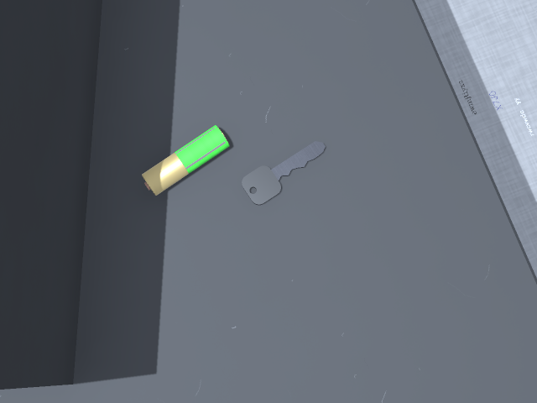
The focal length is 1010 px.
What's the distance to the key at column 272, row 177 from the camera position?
~57cm

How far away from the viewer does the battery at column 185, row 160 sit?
~56cm

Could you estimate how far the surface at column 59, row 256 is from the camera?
~51cm

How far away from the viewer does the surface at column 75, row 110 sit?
~53cm

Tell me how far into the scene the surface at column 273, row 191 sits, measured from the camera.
~57cm

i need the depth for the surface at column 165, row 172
~56cm

